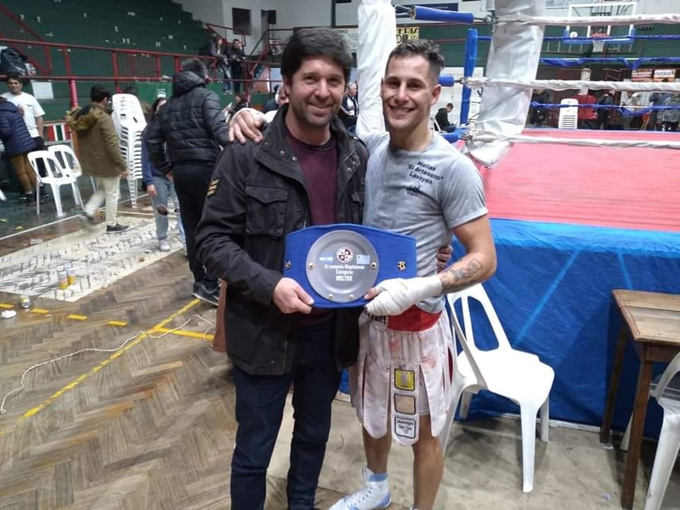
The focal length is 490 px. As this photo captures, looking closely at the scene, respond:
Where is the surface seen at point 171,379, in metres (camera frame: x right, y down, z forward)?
(-0.84, 0.62, 2.46)

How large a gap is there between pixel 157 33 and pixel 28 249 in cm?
983

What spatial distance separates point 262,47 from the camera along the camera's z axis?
16.3 metres

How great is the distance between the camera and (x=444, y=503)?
66.7 inches

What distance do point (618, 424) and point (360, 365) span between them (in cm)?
126

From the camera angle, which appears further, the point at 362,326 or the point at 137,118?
the point at 137,118

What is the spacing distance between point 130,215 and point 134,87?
322 cm

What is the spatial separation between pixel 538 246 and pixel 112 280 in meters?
3.05

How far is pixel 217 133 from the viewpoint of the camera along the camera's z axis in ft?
9.75

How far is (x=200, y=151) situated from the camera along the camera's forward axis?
3004mm

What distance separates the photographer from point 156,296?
3451 mm

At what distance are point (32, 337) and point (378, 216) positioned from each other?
8.21 feet

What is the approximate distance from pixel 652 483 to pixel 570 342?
1.82ft

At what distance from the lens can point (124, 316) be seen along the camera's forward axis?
124 inches

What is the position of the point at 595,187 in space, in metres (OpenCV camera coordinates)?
(1.30, -0.34, 2.52)

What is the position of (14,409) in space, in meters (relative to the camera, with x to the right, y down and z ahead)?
(-1.47, 0.70, 2.23)

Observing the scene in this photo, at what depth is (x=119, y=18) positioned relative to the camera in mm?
11094

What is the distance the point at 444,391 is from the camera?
1439 millimetres

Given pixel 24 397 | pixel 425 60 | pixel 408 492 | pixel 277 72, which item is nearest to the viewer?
pixel 425 60

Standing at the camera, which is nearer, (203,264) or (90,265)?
(203,264)

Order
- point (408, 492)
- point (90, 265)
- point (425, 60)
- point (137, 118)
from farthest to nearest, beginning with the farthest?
point (137, 118)
point (90, 265)
point (408, 492)
point (425, 60)

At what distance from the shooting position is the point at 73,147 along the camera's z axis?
5.43 m

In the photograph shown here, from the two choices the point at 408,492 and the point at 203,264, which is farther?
the point at 408,492
